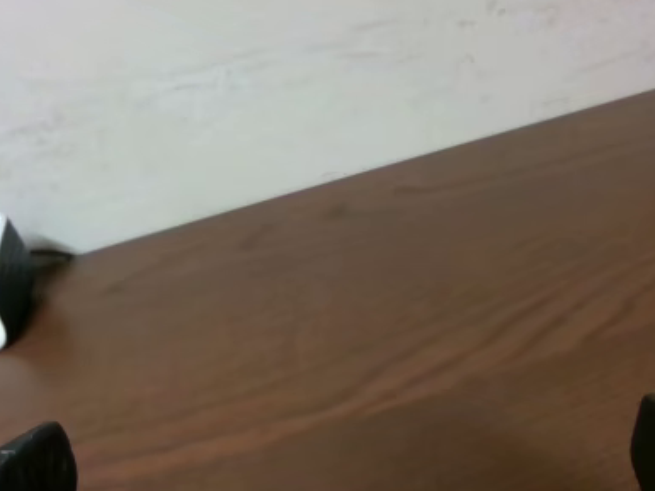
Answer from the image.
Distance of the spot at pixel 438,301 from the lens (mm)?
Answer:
~390 mm.
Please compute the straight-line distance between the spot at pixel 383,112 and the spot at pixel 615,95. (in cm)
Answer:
~27.2 cm.
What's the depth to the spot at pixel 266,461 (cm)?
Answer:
~30.4 cm.
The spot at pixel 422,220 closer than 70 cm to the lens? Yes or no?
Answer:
Yes.
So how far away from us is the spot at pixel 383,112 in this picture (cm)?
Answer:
~59.2 cm.
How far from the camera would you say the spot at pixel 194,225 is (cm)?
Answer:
~59.5 cm.
